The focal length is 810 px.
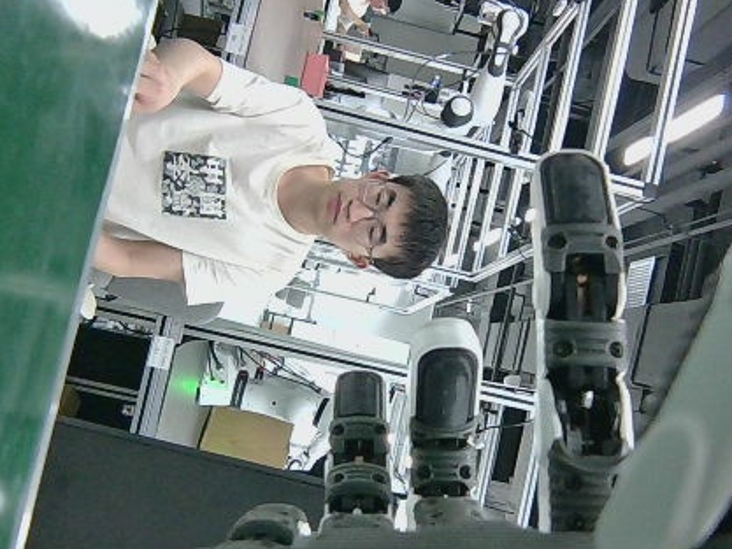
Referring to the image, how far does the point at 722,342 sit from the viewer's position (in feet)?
0.243

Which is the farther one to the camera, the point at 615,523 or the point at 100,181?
the point at 100,181

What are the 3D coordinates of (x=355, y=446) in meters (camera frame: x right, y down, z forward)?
(-0.003, 0.045, 0.211)

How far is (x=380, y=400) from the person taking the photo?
22.2 centimetres

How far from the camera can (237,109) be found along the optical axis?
1.516 meters

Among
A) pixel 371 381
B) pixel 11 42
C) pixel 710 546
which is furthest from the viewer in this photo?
pixel 371 381

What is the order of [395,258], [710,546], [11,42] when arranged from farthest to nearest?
[395,258]
[11,42]
[710,546]

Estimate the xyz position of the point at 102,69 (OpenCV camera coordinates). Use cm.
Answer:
(-5.3, -4.2, 16.9)

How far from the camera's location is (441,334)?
217mm

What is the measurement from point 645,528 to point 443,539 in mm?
26

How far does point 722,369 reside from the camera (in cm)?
7.3

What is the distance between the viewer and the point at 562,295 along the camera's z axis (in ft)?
0.574

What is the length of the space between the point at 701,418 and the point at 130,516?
19.39 inches

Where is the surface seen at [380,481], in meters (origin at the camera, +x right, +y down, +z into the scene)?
(0.004, 0.053, 0.204)

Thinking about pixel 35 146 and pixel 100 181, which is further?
pixel 100 181

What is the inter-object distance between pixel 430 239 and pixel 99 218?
3.965 ft

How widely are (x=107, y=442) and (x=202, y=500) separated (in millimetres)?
69

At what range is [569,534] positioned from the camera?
3.68 inches

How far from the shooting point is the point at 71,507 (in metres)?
0.512

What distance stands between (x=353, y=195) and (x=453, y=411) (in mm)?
1235

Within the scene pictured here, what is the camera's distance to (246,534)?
0.503ft

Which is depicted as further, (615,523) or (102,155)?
(102,155)

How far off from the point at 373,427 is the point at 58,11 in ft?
0.405
